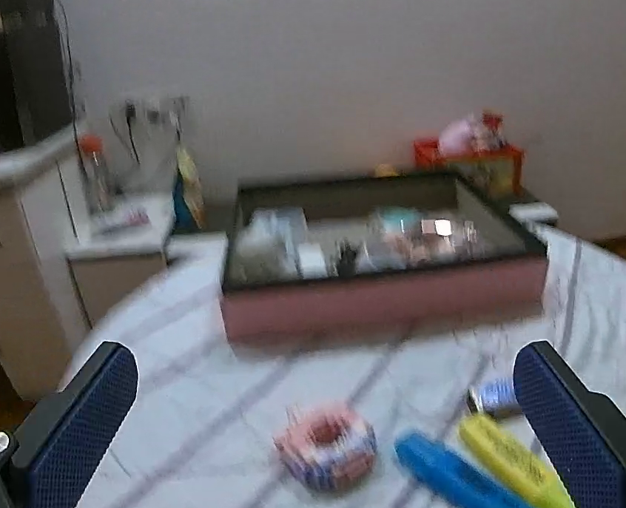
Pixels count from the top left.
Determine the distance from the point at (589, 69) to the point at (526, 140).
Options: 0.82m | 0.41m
0.41m
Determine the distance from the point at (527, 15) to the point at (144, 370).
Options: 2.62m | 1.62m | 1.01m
1.62m
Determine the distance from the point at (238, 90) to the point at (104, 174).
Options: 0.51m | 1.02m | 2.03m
0.51m
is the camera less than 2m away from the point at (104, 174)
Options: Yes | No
Yes
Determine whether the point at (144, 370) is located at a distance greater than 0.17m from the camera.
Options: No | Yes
Yes
